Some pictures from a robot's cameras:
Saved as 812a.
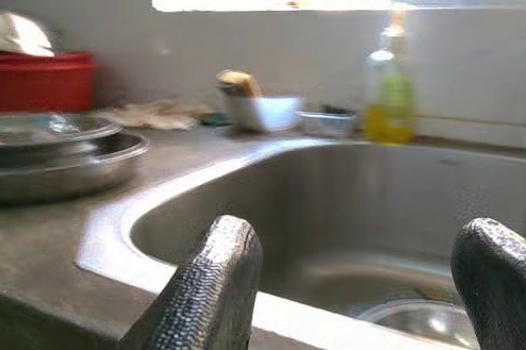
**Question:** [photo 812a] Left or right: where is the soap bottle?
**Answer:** right

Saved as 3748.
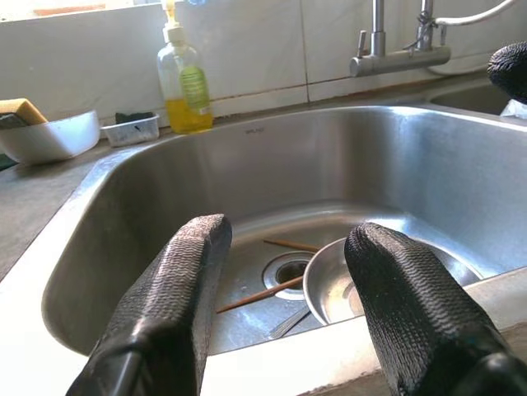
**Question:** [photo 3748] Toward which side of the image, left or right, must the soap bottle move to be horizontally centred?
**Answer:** right

